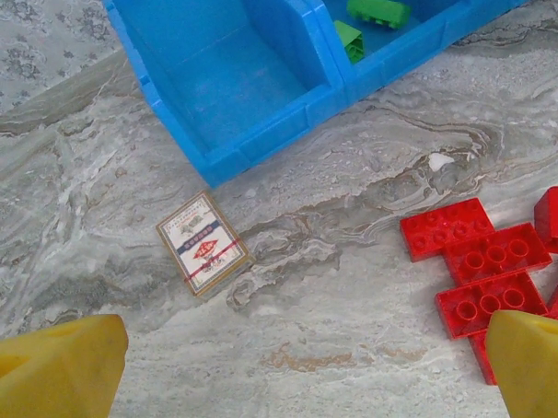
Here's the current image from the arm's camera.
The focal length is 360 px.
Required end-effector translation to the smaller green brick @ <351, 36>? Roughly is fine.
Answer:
Right: 5 cm / up: 6 cm / forward: 34 cm.
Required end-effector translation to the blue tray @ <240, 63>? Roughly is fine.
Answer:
Left: 8 cm / up: 3 cm / forward: 40 cm.
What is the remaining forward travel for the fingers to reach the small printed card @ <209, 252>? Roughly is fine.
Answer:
20 cm.
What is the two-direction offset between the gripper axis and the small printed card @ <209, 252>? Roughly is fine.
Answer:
Left: 8 cm / down: 11 cm.
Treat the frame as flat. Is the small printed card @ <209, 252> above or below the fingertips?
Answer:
Above.
